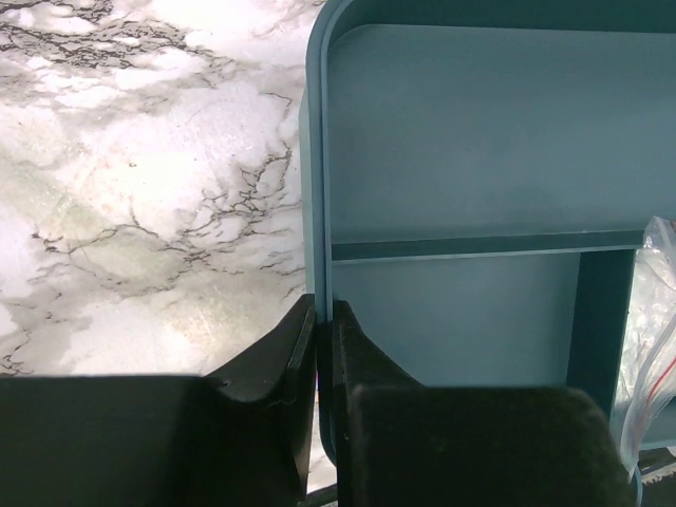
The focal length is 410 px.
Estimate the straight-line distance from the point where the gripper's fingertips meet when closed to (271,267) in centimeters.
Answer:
10.6

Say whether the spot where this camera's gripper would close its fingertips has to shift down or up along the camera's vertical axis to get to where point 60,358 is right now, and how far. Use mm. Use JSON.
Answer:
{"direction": "down", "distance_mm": 40}

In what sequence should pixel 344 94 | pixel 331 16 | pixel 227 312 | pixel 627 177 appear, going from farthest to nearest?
pixel 227 312 → pixel 627 177 → pixel 344 94 → pixel 331 16

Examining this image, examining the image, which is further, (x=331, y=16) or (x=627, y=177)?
(x=627, y=177)

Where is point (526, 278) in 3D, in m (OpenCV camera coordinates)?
(0.088, 0.009, 0.195)

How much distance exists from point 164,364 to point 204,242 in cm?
8.1

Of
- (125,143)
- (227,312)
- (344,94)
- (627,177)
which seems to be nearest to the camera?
(344,94)

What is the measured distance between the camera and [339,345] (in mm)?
98

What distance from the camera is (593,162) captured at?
176mm

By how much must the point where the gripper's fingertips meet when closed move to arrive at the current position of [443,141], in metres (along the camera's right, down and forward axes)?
(0.047, -0.066, 0.016)

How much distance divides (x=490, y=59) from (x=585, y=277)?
11.0cm

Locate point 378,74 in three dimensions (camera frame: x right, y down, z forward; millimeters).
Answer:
(14, -70, 156)

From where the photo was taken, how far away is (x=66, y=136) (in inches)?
8.53

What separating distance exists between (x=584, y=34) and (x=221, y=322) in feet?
0.76

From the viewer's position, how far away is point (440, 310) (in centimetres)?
19.1

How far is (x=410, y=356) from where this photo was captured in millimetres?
195

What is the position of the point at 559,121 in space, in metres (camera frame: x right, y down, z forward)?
(0.091, -0.057, 0.170)

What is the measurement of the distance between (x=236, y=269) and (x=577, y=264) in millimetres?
183

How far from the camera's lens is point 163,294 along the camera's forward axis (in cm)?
24.2

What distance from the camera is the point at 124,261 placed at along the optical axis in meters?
0.23

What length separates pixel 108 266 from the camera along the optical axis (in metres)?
0.23

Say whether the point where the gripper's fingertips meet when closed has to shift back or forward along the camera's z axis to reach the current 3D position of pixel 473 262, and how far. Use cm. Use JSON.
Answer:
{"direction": "forward", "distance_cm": 4.0}

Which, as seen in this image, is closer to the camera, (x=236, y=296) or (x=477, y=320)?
(x=477, y=320)

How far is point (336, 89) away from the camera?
0.508 feet

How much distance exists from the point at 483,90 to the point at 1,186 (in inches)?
9.62

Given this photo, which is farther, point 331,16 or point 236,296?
point 236,296

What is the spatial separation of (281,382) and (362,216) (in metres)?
0.10
